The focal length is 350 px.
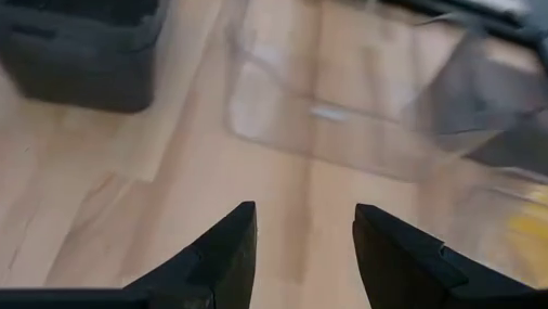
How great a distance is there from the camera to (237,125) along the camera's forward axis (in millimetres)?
358

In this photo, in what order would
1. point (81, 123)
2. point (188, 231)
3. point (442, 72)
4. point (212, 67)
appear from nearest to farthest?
point (188, 231), point (81, 123), point (212, 67), point (442, 72)

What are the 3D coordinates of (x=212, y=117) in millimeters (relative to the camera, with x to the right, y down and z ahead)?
(-62, -37, 356)

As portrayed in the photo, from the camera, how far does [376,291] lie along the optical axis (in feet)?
0.291

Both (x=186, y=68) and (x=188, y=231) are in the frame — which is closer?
(x=188, y=231)

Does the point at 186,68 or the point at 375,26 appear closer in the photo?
the point at 186,68

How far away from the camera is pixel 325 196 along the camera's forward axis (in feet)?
1.105

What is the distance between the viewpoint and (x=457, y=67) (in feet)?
1.325

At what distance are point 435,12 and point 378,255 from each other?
2.008 feet

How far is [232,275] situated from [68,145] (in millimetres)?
286

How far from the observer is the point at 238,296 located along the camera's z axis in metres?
0.078

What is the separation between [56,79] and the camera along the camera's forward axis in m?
0.290

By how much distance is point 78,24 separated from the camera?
0.244m

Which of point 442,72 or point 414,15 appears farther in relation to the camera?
point 414,15

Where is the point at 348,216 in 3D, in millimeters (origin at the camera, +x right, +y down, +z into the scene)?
(70, 58, 331)

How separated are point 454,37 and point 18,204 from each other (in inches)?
24.31

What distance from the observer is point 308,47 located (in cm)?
45.8

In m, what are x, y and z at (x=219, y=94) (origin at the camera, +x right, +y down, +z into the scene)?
(-0.058, -0.063, 0.375)

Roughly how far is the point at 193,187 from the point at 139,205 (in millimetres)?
47

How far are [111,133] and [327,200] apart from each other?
0.683ft

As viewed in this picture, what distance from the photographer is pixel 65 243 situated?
258mm

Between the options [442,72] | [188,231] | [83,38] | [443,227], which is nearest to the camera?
[83,38]

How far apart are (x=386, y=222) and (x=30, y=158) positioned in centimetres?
30.1
